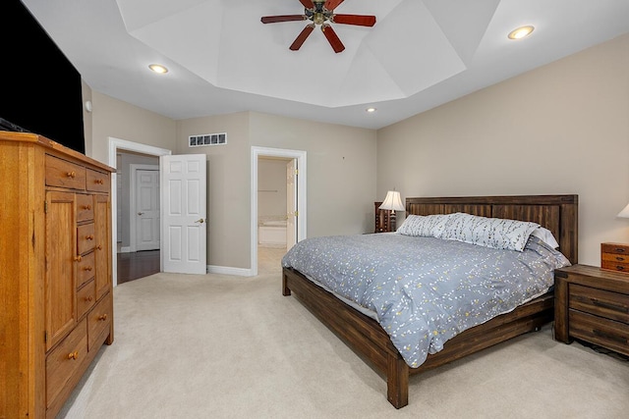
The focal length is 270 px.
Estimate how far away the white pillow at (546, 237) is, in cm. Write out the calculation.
Endpoints: (534, 229), (559, 246)
Actual size ≈ 28.5 cm
Apparent size = √((559 − 534)² + (246 − 229)²) = 30 px
Depth = focal length × actual size ÷ apparent size = 270 × 28.5 ÷ 30 = 256.5 cm
